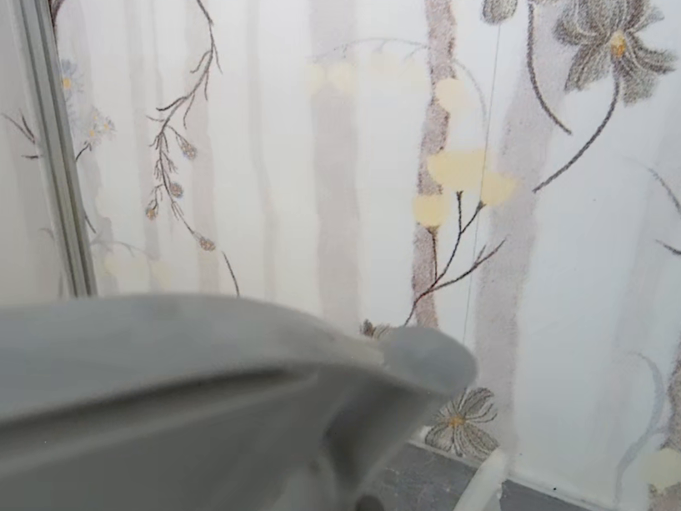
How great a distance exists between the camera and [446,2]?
0.552 m

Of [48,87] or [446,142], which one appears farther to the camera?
[48,87]

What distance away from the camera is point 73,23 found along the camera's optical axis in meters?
0.711

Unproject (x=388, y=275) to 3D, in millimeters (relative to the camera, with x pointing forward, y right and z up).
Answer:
(678, 51, -19)

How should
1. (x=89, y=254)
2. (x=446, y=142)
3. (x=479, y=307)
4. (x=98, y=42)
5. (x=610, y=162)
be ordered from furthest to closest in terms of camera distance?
(x=89, y=254), (x=98, y=42), (x=479, y=307), (x=446, y=142), (x=610, y=162)

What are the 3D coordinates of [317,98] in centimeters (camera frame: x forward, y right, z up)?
(63.3, -2.9, 16.6)

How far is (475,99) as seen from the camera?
22.63 inches

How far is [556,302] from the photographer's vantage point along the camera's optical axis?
0.616m

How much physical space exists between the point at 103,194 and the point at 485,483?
0.643 m

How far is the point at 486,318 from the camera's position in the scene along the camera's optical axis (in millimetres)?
651

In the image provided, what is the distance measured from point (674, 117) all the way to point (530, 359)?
0.257 m

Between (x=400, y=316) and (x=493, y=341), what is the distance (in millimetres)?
103

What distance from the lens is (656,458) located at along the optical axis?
2.070 feet

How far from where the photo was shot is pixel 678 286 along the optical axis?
569mm

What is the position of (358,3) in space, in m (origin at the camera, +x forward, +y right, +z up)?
(0.580, 0.015, 0.243)

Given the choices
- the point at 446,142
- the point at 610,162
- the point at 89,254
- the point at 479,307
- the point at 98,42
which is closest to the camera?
the point at 610,162

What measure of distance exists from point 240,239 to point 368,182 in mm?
197

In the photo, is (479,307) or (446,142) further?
(479,307)

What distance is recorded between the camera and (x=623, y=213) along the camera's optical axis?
56.4 cm

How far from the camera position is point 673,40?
0.502 m

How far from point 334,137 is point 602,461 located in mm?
424

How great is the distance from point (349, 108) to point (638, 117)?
0.263m

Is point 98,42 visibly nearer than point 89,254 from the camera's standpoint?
Yes
